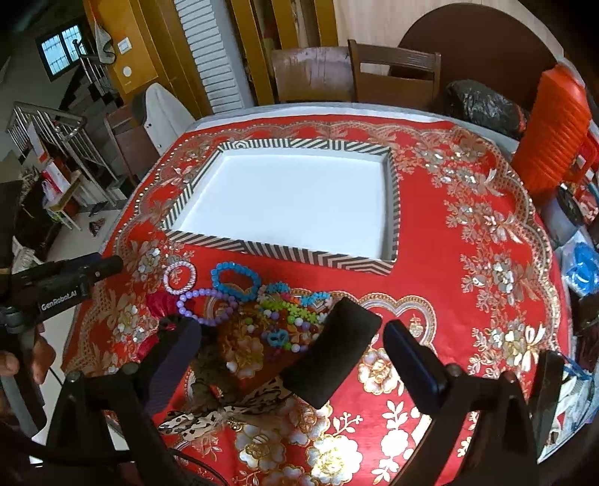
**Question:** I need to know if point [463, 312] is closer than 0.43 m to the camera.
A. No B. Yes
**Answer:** B

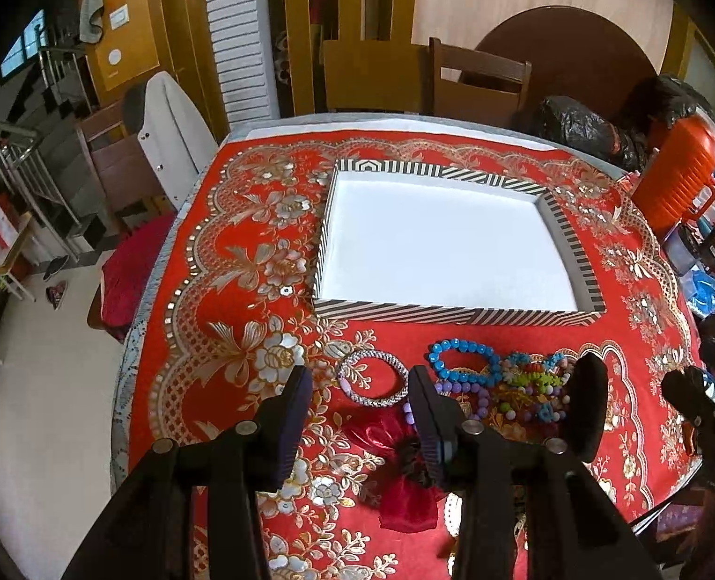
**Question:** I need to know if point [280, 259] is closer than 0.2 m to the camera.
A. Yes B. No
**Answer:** B

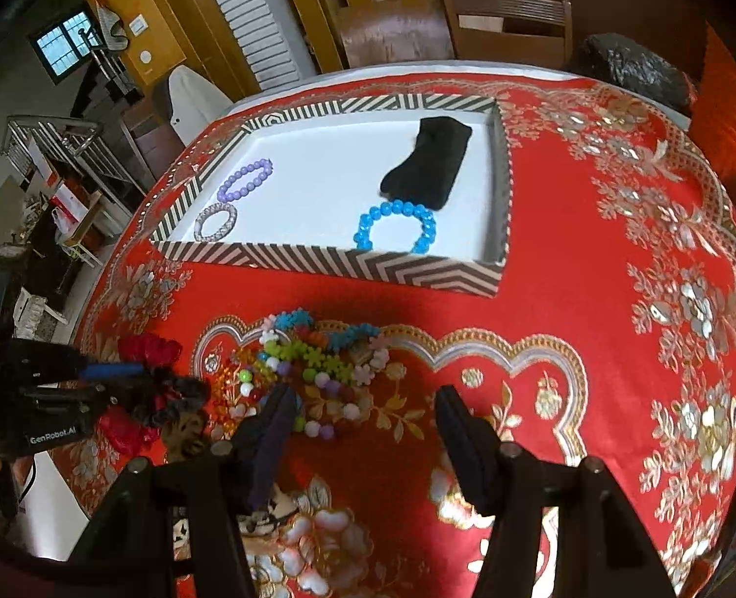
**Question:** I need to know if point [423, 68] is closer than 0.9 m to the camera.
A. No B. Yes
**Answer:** B

